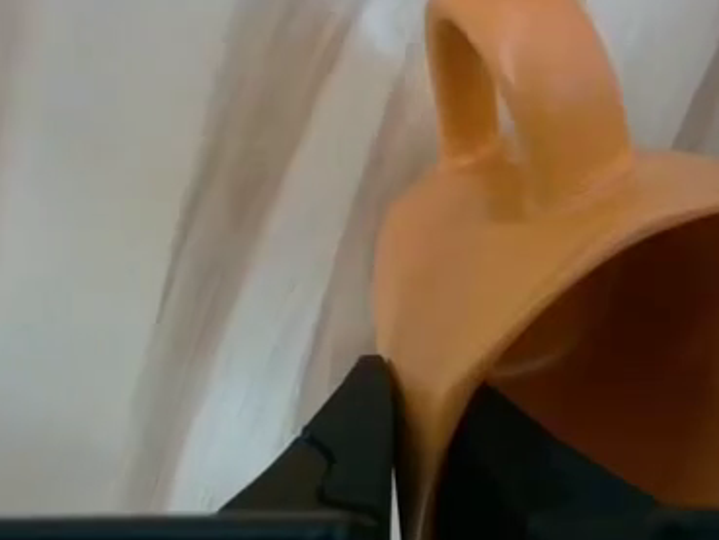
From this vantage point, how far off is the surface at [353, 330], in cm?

19.0 centimetres

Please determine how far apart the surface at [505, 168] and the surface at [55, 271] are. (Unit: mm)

119 millimetres

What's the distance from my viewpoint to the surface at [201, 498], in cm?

19.8 centimetres

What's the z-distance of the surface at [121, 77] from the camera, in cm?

15.4 centimetres

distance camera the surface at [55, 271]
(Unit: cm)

16.6 centimetres

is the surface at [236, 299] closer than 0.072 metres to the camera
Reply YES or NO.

NO

